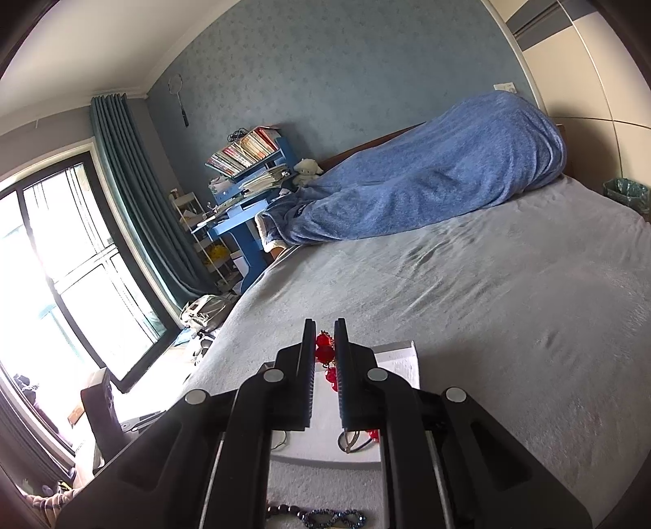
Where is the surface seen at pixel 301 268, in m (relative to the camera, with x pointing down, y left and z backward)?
(0.006, 0.079, -0.951)

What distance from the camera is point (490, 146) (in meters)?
0.665

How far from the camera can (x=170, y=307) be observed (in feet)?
6.154

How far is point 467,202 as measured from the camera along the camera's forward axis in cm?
75.0

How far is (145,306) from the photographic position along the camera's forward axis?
176.9cm

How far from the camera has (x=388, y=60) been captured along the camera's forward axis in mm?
1216

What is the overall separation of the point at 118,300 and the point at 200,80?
6.705 feet

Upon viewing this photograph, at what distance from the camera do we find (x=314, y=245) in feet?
3.745

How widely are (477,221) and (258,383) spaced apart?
79.1 cm

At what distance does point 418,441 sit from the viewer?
0.154 ft

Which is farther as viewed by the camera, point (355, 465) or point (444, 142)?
point (444, 142)

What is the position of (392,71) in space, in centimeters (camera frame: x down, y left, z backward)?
(-130.9, -46.5, -125.0)

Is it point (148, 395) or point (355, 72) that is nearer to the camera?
point (148, 395)

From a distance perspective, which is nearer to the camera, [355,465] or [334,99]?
[355,465]

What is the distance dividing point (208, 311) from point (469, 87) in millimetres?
2382

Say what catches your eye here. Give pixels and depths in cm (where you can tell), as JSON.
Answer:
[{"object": "tray", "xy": [401, 358], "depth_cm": 35.9}, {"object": "dark bead strand", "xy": [326, 516]}]

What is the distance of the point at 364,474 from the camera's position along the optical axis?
217 millimetres

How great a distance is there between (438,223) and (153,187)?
2170 mm
